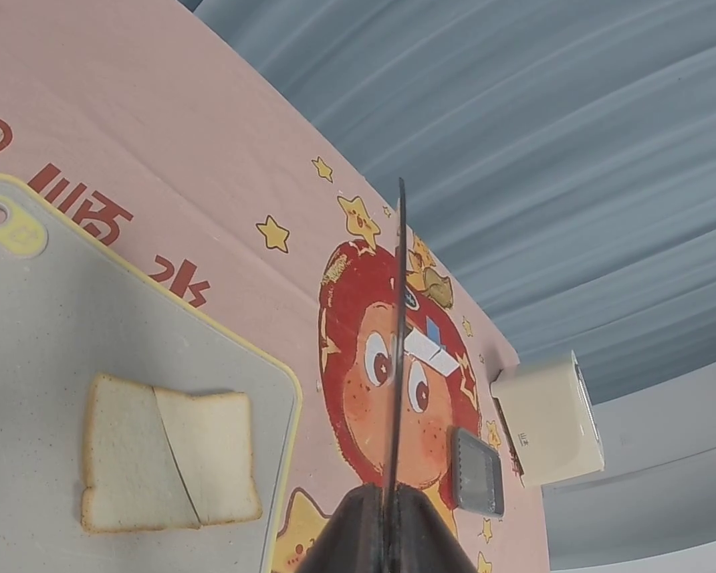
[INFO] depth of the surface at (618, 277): 51.0 in
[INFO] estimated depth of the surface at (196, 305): 8.8 in
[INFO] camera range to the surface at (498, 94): 33.4 in
